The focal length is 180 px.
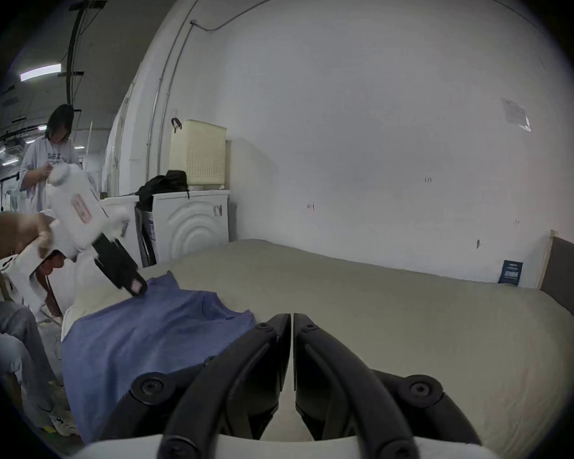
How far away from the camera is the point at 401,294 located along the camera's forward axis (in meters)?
0.55

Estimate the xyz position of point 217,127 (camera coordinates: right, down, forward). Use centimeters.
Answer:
(-51.3, -76.1, 117.2)

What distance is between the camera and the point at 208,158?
115.9 cm

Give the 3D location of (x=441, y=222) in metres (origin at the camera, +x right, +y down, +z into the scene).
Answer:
(0.764, -0.041, 0.698)

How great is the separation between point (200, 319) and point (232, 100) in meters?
1.60

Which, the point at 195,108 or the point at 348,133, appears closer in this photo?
the point at 348,133

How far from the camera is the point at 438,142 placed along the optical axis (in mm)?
640

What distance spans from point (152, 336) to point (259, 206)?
1056 mm

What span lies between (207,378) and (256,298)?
0.53 meters

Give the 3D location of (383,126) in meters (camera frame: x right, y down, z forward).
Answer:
(0.496, -0.540, 0.777)

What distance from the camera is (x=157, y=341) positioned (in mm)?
297

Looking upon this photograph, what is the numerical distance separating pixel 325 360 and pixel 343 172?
0.99 metres

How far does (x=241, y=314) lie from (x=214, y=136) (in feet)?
4.05

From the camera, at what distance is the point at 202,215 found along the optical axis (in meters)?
1.09

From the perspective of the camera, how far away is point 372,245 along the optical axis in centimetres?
91.0

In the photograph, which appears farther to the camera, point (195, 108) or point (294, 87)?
point (195, 108)

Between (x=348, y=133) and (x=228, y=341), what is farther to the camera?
(x=348, y=133)

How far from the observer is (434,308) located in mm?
433

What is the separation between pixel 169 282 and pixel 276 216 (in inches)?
31.06

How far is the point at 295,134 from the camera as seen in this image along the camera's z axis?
104.5cm

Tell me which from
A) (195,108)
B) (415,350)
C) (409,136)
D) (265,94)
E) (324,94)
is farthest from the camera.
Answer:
(195,108)

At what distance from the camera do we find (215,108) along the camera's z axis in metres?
1.39

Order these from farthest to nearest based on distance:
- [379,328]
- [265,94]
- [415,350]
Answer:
[265,94] → [379,328] → [415,350]
